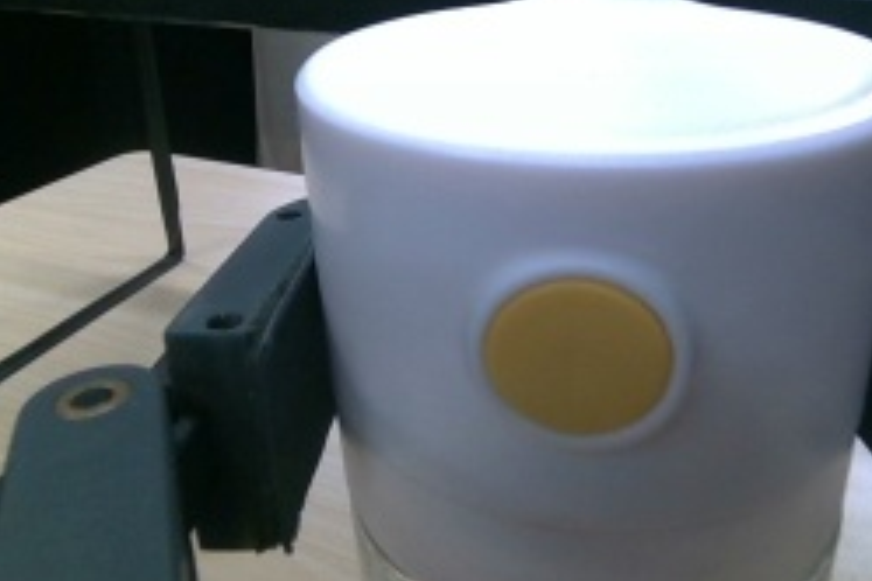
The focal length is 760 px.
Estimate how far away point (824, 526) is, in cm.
7.9
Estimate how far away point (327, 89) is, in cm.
6.8
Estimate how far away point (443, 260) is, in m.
0.061
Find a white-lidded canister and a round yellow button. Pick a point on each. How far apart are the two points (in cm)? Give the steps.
White-lidded canister: pixel (604, 159), depth ≈ 5.5 cm
Round yellow button: pixel (579, 348), depth ≈ 6.0 cm
Gap across the image ≈ 1.5 cm
Depth gap = 6.0 - 5.5 = 0.5 cm
Distance = sqrt(gap across the image^2 + depth gap^2) = sqrt(1.5^2 + 0.5^2) = 1.6 cm
